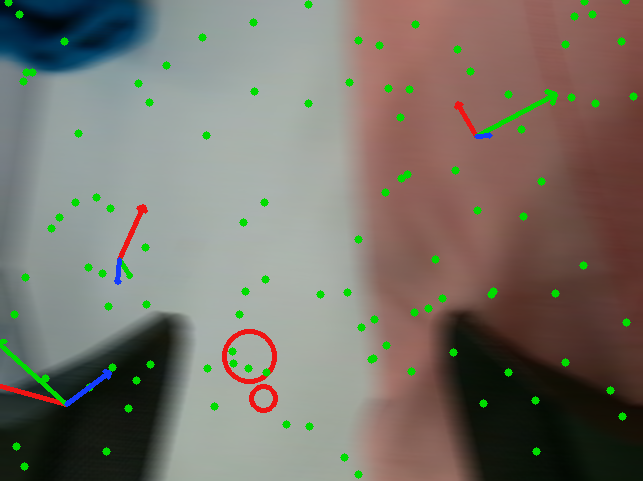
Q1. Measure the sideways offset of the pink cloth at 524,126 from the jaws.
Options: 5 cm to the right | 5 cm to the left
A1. 5 cm to the right

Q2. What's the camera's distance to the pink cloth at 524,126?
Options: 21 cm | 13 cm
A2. 13 cm

